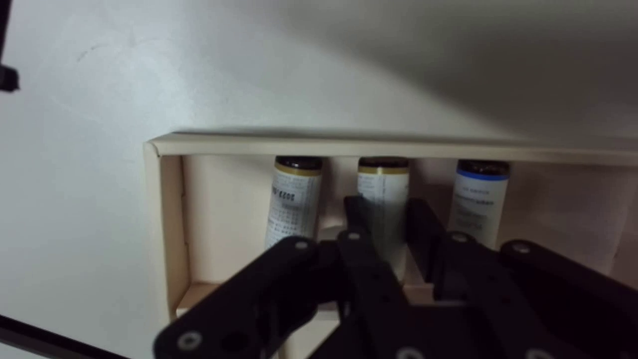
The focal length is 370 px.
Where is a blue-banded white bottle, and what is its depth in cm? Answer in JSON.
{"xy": [477, 199], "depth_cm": 17.3}
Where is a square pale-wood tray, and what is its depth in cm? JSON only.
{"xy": [319, 146], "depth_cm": 16.5}
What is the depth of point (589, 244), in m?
0.204
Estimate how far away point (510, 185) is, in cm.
19.4
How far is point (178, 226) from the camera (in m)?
0.193
